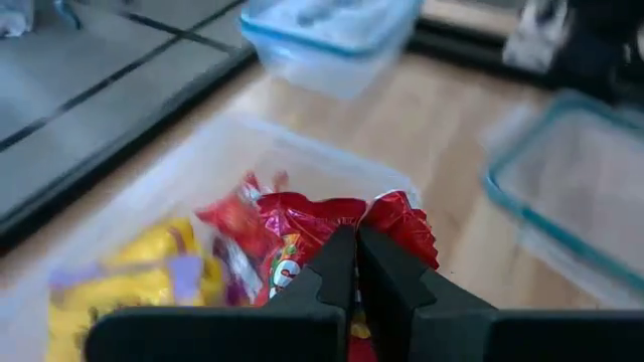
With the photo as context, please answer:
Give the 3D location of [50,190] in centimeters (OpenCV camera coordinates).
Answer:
(-25.4, 0.6, 29.9)

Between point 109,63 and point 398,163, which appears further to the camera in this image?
point 109,63

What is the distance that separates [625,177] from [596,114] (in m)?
0.089

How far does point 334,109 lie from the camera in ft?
1.226

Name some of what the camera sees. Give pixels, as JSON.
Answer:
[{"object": "clear rectangular plastic container", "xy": [132, 191]}, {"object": "crinkled red packet", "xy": [301, 226]}]

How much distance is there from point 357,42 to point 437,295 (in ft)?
1.014

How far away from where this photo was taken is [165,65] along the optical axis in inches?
72.94

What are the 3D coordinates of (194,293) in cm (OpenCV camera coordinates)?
(-7.7, 6.5, 19.2)

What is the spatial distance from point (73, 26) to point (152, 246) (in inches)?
108.76

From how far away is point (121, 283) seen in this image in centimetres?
19.3

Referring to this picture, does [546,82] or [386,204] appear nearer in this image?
[386,204]

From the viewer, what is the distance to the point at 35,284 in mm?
257

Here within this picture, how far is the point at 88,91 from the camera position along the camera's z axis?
1.746 m

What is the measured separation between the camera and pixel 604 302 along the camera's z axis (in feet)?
0.758

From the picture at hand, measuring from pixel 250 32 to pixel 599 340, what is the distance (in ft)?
1.276

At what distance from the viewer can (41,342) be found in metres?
0.230

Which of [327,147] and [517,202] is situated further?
[327,147]

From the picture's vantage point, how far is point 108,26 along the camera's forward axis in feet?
7.177
